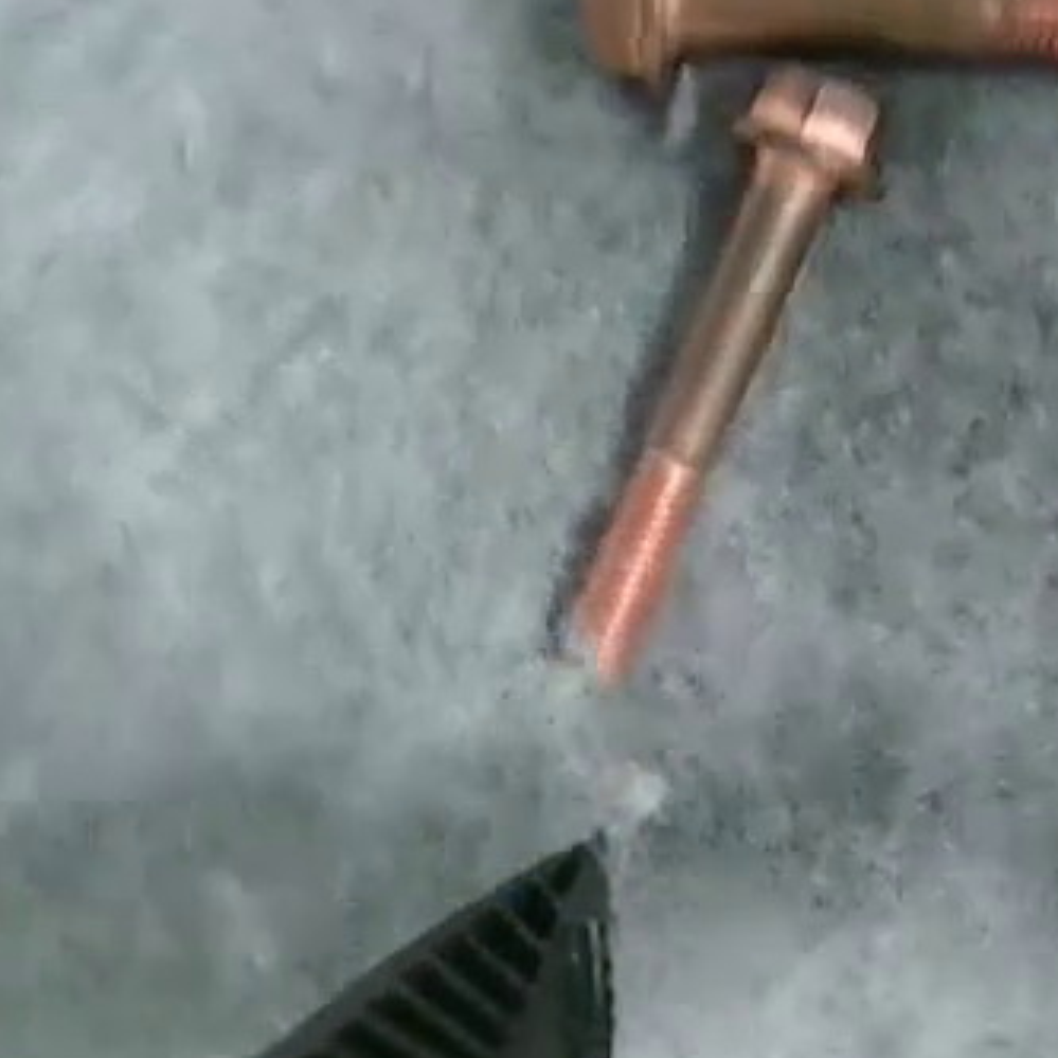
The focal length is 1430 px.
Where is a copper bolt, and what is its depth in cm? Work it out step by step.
Pixel: (716, 363)
Edge pixels: (612, 681), (825, 79)
Apparent size = √((825 - 612)² + (681 - 79)²) = 639 px
Real size ≈ 7.5 cm
Distance from the camera = focal length · real size / apparent size = 1430 · 7.5 / 639 = 16.8 cm
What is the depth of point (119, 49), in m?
0.19
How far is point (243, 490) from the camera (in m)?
0.19
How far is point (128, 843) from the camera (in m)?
0.20
